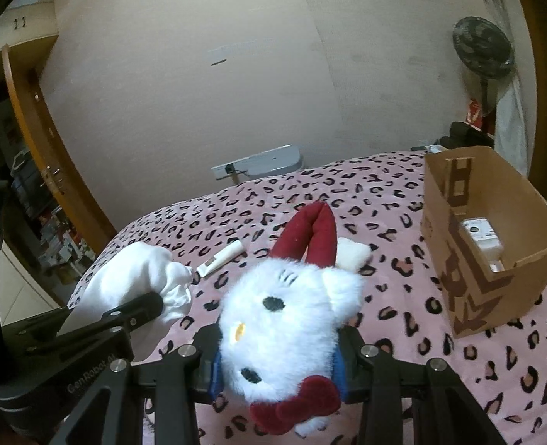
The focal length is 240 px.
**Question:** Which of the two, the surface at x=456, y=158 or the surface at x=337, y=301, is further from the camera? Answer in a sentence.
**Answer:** From the camera's viewpoint, the farther of the surface at x=456, y=158 and the surface at x=337, y=301 is the surface at x=456, y=158.

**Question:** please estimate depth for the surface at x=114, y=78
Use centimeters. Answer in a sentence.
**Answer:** Measured from the camera, the surface at x=114, y=78 is 105 centimeters away.

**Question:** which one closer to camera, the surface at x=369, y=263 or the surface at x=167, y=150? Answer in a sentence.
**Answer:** Of the surface at x=369, y=263 and the surface at x=167, y=150, the lower depth value goes to the surface at x=369, y=263.

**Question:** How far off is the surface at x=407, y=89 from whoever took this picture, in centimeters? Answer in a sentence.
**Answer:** The surface at x=407, y=89 lies at roughly 102 centimeters from the camera.

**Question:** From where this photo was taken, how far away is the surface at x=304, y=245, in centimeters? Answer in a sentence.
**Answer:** The surface at x=304, y=245 has a depth from the camera of 12 centimeters.

